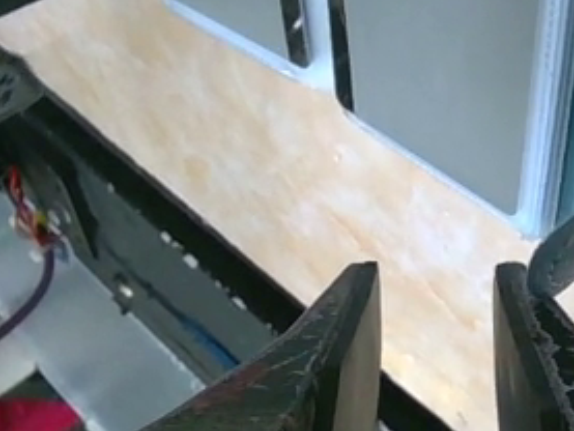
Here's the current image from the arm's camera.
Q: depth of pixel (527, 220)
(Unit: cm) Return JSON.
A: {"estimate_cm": 17.6}
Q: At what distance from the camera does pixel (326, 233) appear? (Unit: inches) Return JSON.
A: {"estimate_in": 11.3}
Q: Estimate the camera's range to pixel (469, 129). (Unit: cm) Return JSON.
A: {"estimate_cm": 17.4}
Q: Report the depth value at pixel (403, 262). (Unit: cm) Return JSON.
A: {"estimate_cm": 25.7}
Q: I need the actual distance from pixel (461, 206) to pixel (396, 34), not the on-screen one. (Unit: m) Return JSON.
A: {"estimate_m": 0.056}
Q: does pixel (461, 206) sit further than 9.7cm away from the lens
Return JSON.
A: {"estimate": true}
